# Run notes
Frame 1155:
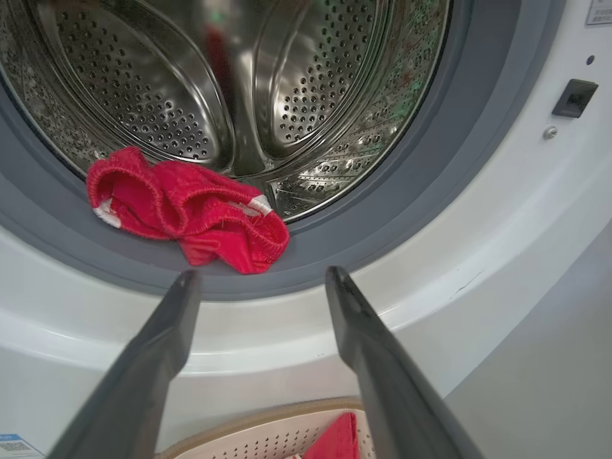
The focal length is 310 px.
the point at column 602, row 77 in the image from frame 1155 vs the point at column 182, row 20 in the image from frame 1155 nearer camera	The point at column 602, row 77 in the image from frame 1155.
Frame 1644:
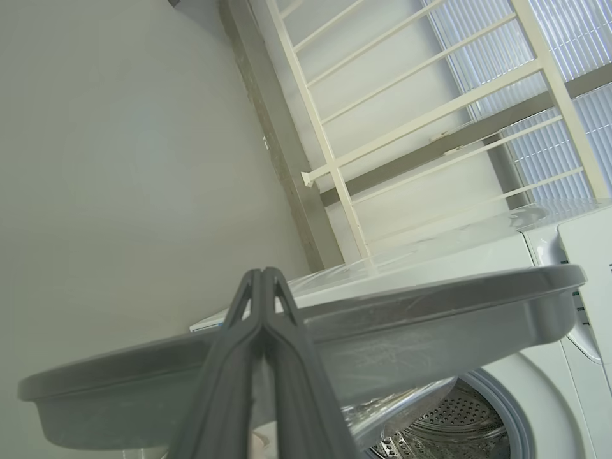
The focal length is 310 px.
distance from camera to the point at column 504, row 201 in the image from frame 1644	1149 mm.
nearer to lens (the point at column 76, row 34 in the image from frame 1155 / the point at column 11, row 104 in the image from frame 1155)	The point at column 11, row 104 in the image from frame 1155.
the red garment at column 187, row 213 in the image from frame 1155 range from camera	205 mm.
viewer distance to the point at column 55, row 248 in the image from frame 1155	158 mm.
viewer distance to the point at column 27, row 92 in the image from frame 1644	523 mm.
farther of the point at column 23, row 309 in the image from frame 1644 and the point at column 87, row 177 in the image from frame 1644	The point at column 87, row 177 in the image from frame 1644.
